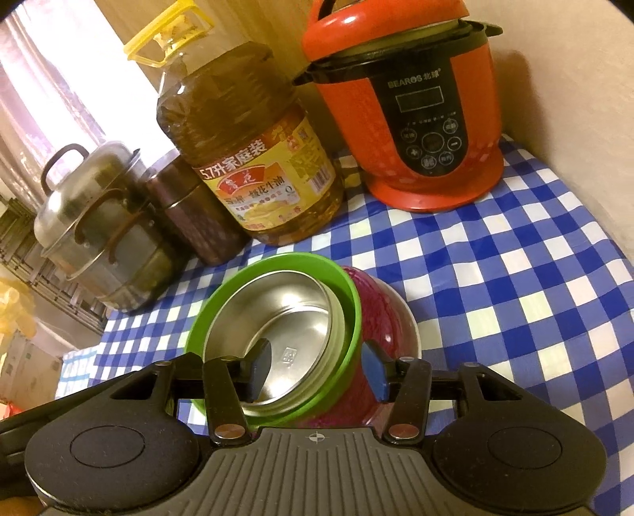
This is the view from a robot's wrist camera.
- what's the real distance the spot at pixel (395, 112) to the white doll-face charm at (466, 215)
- I don't see the white doll-face charm anywhere in the frame.
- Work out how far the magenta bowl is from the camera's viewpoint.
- Around 22.8 cm.
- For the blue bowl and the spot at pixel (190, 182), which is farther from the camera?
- I can't see the blue bowl here.
